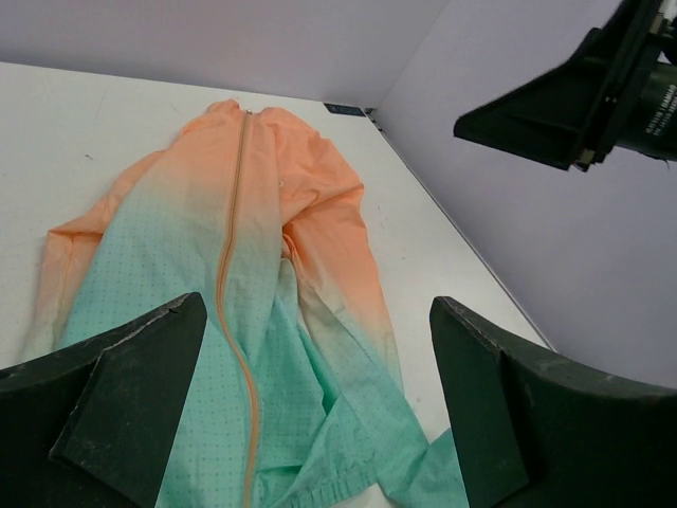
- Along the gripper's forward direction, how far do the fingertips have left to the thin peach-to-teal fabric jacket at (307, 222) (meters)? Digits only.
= 0.320
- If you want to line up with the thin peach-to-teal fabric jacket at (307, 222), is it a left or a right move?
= left
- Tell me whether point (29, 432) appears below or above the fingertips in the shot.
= below
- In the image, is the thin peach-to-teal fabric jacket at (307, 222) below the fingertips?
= no
